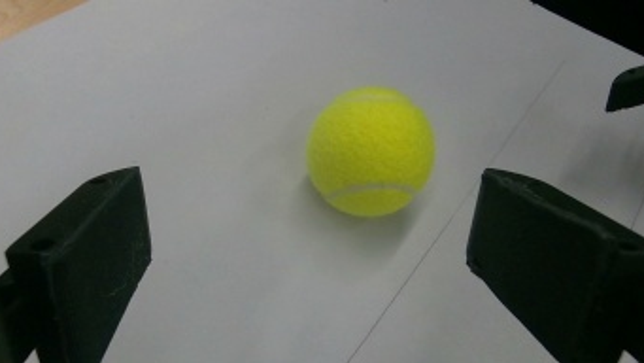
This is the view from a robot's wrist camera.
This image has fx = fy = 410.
<question>Can I get the width of the tennis ball? (in mm) Roughly is fine.</question>
<answer>61 mm</answer>
<question>Work out how far the tennis ball is from the camera's viewpoint. (in mm) Roughly is fine.</question>
<answer>189 mm</answer>
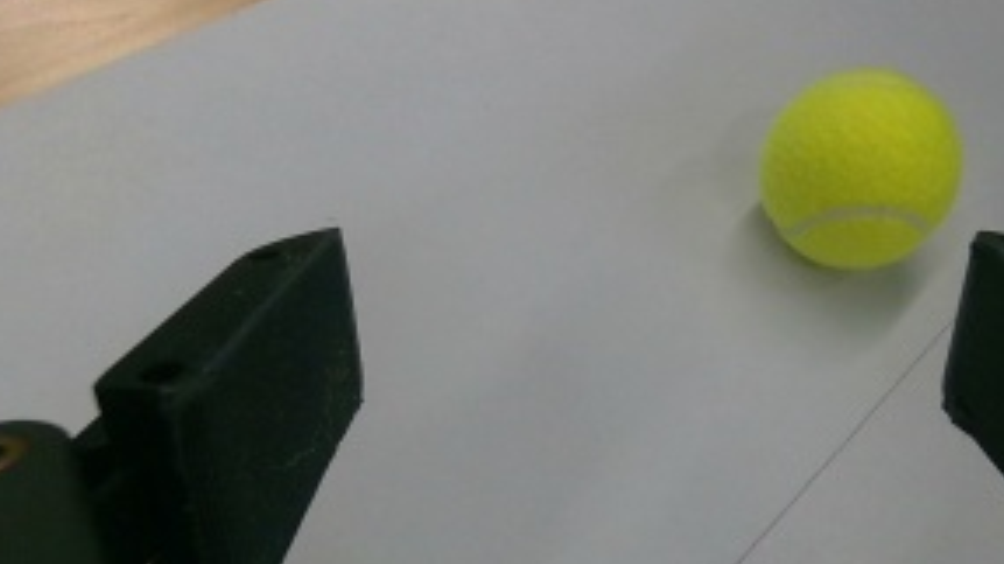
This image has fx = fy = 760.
<question>Can I get the width of the yellow-green tennis ball? (in mm) Roughly is fine.</question>
<answer>62 mm</answer>
<question>Work out how far the yellow-green tennis ball is from the camera's viewpoint. (in mm) Roughly is fine.</question>
<answer>234 mm</answer>
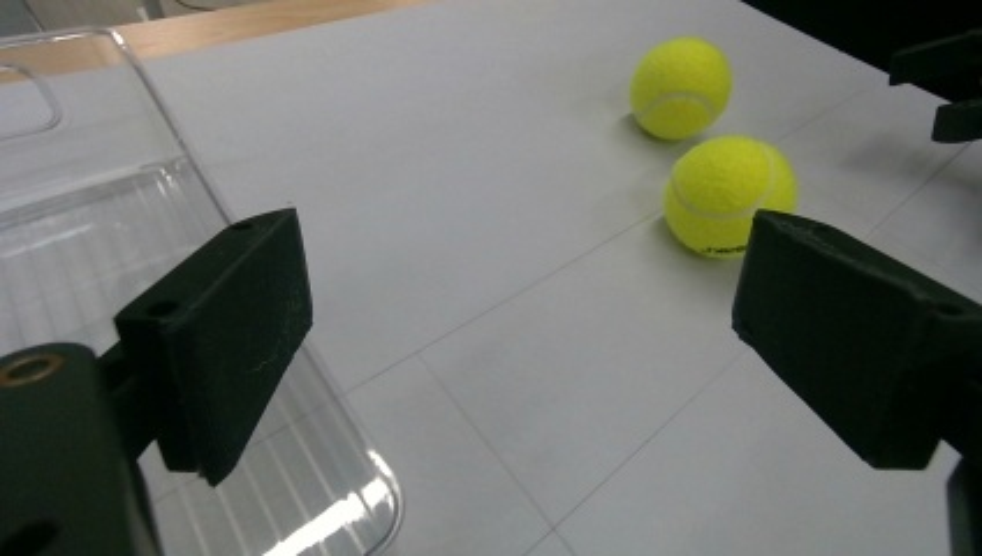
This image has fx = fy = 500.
<question>Work out how far the tennis ball near 684,79 is from the camera's viewpoint. (in mm) Roughly is fine.</question>
<answer>318 mm</answer>
